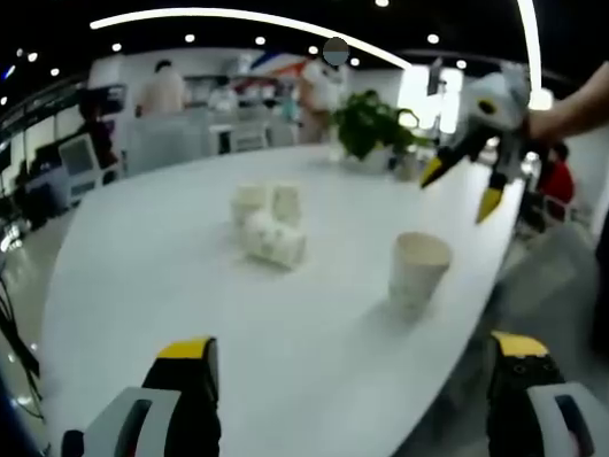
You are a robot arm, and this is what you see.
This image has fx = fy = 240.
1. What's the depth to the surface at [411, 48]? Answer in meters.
About 3.839 meters.
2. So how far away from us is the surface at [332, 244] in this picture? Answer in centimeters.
About 43.8 centimeters.
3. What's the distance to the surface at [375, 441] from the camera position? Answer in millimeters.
About 146 millimeters.
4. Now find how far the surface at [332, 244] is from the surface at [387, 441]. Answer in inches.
About 13.2 inches.
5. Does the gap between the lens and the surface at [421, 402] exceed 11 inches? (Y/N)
N.
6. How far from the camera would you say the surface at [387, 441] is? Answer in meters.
About 0.144 meters.
